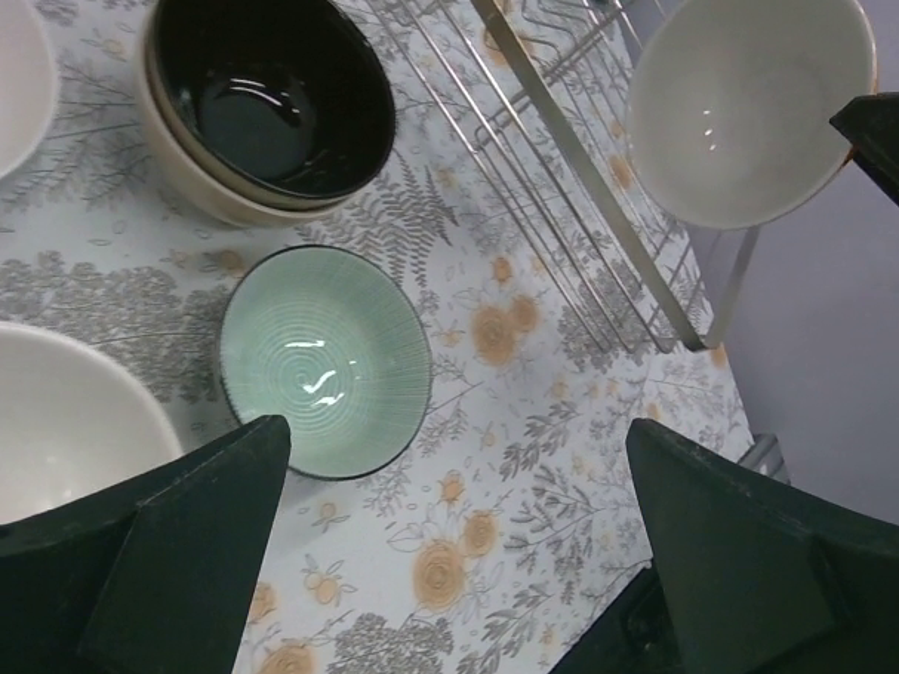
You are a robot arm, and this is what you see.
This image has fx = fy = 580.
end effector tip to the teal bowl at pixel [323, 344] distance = 0.17 metres.
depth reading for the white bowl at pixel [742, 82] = 0.30 metres.
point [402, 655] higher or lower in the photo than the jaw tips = Lower.
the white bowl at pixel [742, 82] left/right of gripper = Right.
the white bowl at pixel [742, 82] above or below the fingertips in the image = Above.
